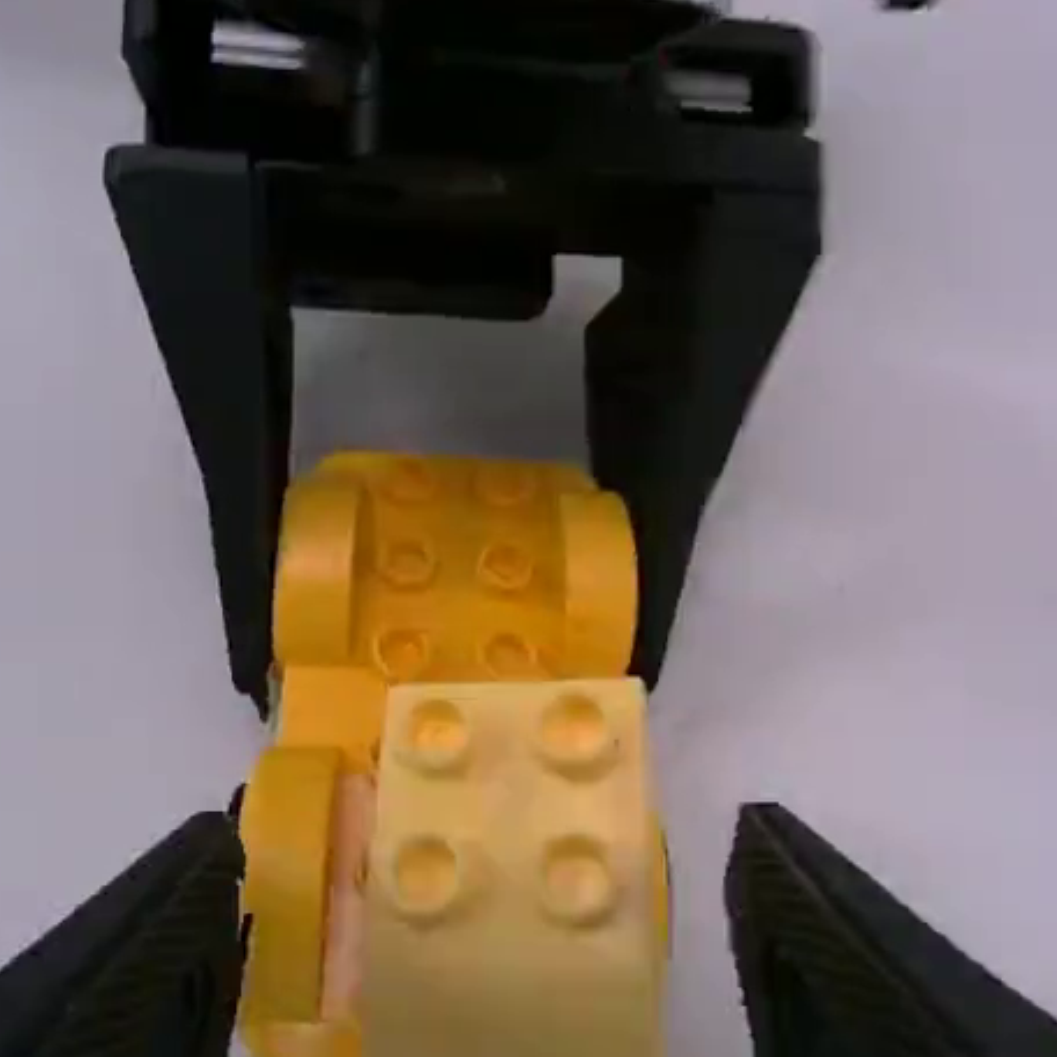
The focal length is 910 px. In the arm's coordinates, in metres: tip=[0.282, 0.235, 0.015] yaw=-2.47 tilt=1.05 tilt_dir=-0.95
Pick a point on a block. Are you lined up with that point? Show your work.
Block: at (511, 886)
Where the gripper would land, going straight down: (486, 880)
Gap right in the picture: about 0.003 m
Gap up in the picture: about -0.001 m
Picture right, in the arm's axes = (cos(yaw), sin(yaw)) = (cos(-2.47), sin(-2.47)) = (-0.783, -0.622)
Picture up, in the arm's axes = (-sin(yaw), cos(yaw)) = (0.622, -0.783)
Move = gap right * picture right + gap up * picture up = 0.003 * (-0.783, -0.622) + (-0.001) * (0.622, -0.783) = (-0.003, -0.001) m
Goal = tip + move = (0.282, 0.235) + (-0.003, -0.001) = (0.279, 0.234) m
Length of the move = sqrt((-0.003)^2 + (-0.001)^2) = 0.003 m
Lined up (within 0.02 m)? 0.003 < 0.02, so yes
